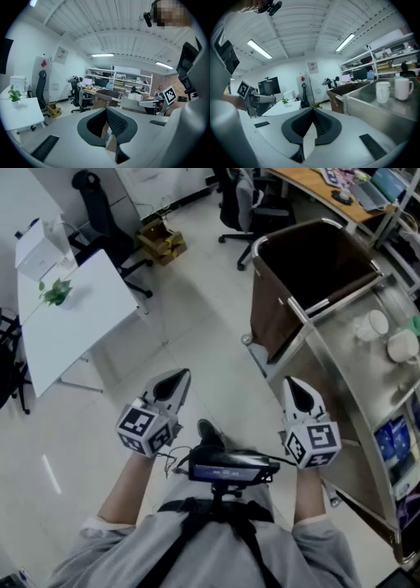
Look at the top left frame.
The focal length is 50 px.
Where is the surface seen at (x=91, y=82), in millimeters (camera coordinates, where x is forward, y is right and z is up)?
(2543, -787, 34)

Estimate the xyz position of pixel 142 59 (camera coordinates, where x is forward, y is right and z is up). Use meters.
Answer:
(2.236, 1.983, 1.271)

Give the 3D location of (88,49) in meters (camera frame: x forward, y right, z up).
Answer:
(2.519, -1.016, 1.938)

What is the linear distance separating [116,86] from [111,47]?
76.43 inches

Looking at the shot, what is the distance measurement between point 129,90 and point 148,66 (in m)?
2.228

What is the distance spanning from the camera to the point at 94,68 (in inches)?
114.99

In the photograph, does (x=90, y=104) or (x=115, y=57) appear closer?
(x=90, y=104)

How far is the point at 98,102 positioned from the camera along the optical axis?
1.724 ft

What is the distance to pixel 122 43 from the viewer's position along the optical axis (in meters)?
1.662

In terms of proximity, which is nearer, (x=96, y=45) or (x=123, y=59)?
(x=96, y=45)

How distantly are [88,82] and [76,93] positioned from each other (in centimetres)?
141.9

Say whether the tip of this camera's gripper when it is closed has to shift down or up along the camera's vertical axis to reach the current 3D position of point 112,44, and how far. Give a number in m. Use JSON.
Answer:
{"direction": "up", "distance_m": 1.747}

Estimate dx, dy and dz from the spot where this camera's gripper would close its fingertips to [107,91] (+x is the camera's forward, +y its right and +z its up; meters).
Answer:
(0.718, 0.017, -0.086)

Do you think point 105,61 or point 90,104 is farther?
point 105,61

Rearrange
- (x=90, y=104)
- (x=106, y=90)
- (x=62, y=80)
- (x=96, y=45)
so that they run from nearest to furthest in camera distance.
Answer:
(x=106, y=90) → (x=90, y=104) → (x=62, y=80) → (x=96, y=45)

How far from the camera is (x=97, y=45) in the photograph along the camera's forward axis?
2106mm

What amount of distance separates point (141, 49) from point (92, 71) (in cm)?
316.1

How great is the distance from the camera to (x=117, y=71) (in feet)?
8.201

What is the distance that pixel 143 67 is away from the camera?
2.638m

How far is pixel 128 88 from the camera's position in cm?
224.0

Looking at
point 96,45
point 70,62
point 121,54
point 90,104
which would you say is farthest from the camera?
point 121,54

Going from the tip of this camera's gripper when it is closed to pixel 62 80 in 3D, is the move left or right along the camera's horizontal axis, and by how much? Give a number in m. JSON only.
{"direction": "left", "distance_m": 1.733}

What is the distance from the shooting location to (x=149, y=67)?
249.9 cm

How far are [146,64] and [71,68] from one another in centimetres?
418.9

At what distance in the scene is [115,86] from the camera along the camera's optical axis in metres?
2.469

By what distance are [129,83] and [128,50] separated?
5.531ft

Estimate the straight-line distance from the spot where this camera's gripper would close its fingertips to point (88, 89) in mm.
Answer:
2001
